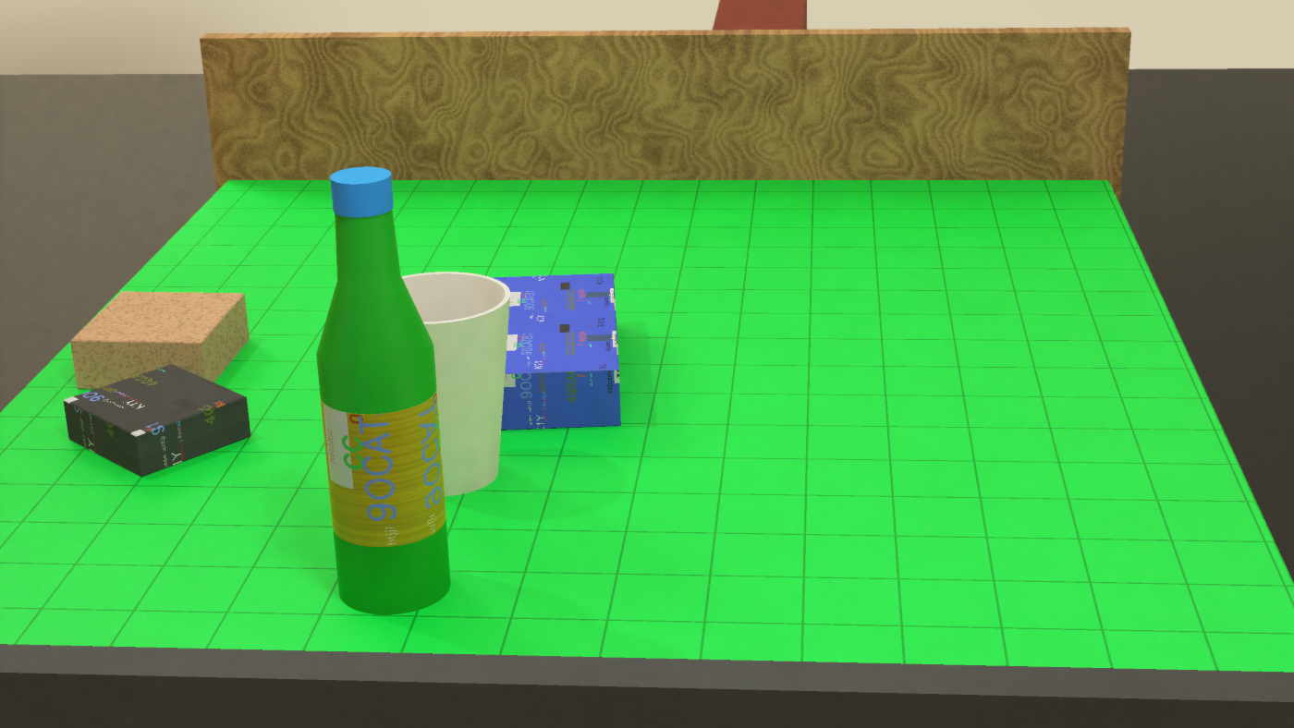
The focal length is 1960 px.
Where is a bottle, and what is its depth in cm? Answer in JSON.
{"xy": [380, 414], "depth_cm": 98.6}
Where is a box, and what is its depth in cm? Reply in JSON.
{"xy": [561, 353], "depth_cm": 126.0}
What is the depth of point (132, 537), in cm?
112.0
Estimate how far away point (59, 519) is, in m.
1.144
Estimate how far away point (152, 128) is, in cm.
527.9
